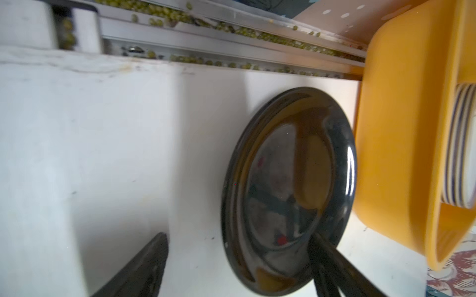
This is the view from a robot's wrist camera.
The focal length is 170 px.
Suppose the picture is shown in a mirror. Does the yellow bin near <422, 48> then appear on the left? yes
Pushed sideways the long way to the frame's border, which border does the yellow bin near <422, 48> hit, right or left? left
